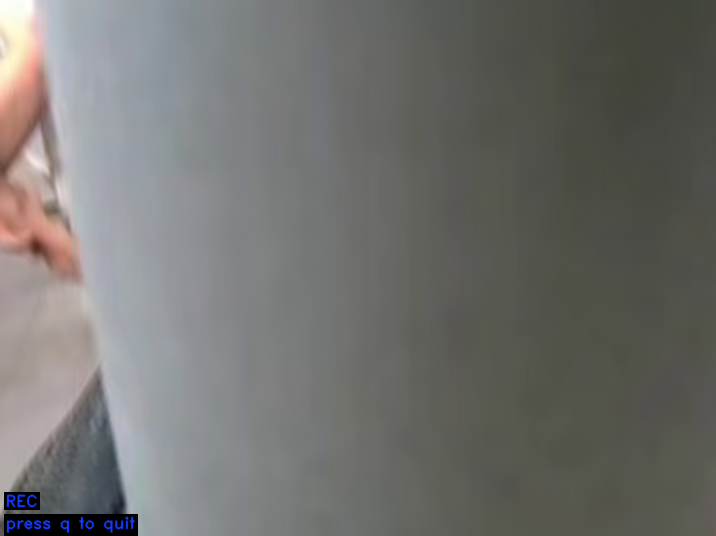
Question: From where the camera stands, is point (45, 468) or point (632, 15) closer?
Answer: That would be point (632, 15).

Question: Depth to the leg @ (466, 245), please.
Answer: I'd estimate 4.9 centimetres.

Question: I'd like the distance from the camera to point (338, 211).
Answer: About 4.8 centimetres.

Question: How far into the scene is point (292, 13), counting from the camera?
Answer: Depth: 4.4 centimetres.

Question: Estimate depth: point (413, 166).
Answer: About 4.7 centimetres.

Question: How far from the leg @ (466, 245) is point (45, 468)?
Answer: Straight line: 4.1 centimetres.

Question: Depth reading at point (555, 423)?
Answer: About 5.4 centimetres.

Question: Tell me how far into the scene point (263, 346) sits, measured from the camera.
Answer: Maybe 5.2 centimetres.

